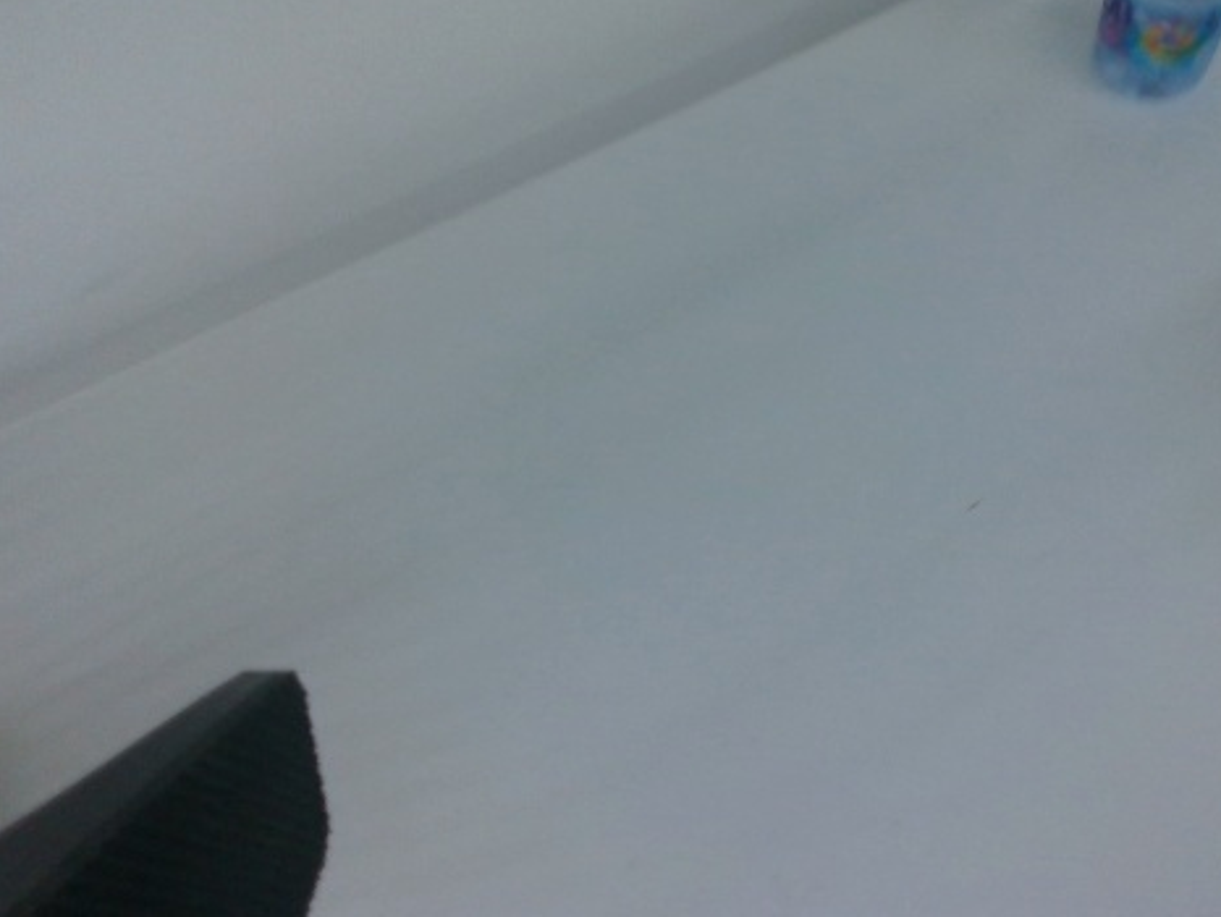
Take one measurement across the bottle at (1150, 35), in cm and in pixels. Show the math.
Real span ≈ 6.3 cm
Edge pixels: (1099, 35), (1219, 35)
Span in pixels = 1219 - 1099 = 120 px
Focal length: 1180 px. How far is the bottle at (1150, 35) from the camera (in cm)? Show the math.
Depth = focal length · real span / span in pixels = 1180 · 6.3 / 120 = 62.0 cm
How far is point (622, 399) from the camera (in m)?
0.58
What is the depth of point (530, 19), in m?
0.66
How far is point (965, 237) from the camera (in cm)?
62.4
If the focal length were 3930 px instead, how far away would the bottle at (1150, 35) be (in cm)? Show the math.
Depth = focal length · real span / span in pixels = 3930 · 6.3 / 120 = 206.3 cm
